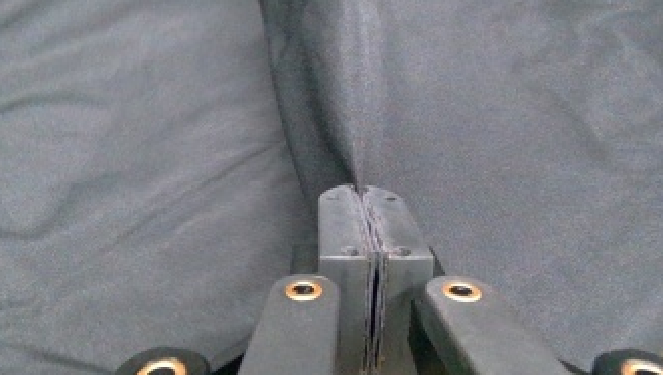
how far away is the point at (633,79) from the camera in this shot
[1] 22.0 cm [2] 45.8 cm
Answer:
[1] 22.0 cm
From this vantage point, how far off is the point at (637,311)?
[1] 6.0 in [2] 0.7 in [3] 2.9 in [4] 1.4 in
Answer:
[1] 6.0 in
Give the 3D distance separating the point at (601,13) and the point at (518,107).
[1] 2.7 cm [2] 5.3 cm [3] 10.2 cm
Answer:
[3] 10.2 cm
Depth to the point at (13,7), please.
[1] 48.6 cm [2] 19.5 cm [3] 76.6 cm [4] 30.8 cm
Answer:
[2] 19.5 cm
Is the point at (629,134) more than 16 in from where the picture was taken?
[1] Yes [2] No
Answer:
[2] No
